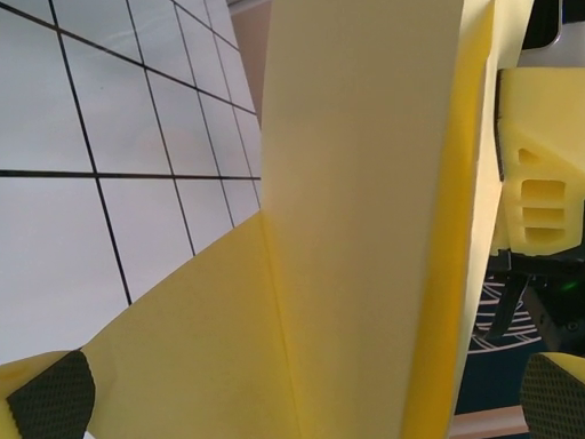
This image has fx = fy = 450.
depth to the point at [552, 368] (millimetres): 83
d(the point at [111, 290], the point at [551, 120]) (millimetres): 259
lens-to-point at [551, 365] distance (millimetres): 83
distance from the point at [138, 117] to the point at [64, 398] (millimetres): 311
distance from camera to the point at [551, 120] (millimetres): 103
foreground pick, the point at [400, 119] vs the point at [111, 290]: point at [400, 119]
camera range to the point at [64, 398] (millimetres): 87
